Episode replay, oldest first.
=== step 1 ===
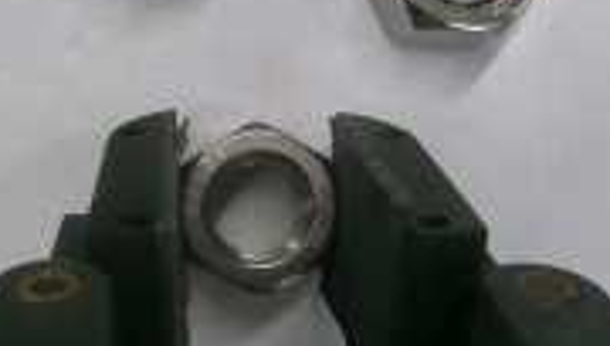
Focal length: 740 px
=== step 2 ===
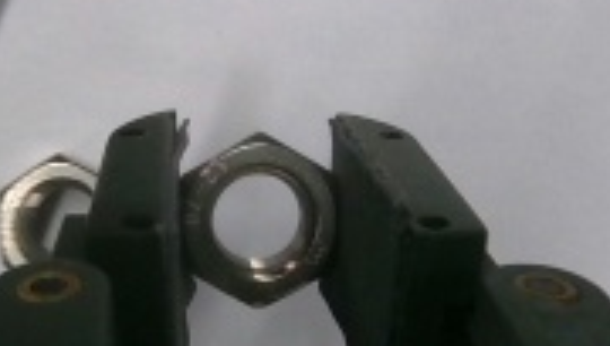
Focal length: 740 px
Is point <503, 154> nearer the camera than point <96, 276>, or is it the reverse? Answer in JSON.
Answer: {"value": "point <96, 276>"}
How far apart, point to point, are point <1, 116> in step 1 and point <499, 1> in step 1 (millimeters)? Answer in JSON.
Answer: {"value_mm": 70}
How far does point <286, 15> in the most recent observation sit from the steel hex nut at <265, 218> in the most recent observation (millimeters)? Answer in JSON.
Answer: {"value_mm": 36}
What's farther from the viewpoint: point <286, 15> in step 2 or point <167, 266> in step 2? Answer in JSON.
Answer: {"value": "point <286, 15> in step 2"}
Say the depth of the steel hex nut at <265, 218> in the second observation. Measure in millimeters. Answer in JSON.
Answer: {"value_mm": 126}
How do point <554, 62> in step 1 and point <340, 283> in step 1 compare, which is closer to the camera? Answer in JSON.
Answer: {"value": "point <340, 283> in step 1"}
